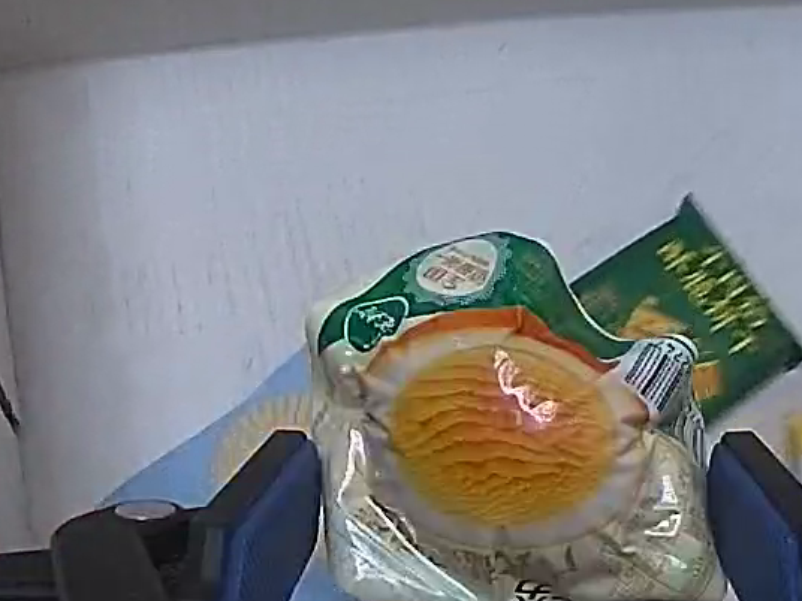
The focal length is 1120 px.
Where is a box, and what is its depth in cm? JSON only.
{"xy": [238, 11], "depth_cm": 28.9}
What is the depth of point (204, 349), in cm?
25.9
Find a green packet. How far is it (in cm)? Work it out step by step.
Location: (671, 280)
Opposite edges: (631, 244), (744, 396)
Size in the image = sqrt((744 - 631)^2 + (396 - 244)^2) = 189 px
True size ≈ 4.9 cm
Distance = focal length * true size / size in the image = 1120 * 4.9 / 189 = 29.0 cm
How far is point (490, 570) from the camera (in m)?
0.138
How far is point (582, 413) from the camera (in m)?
0.139
